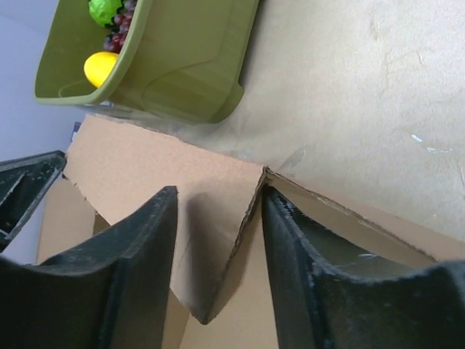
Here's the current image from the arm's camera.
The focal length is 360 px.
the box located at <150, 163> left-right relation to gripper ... left
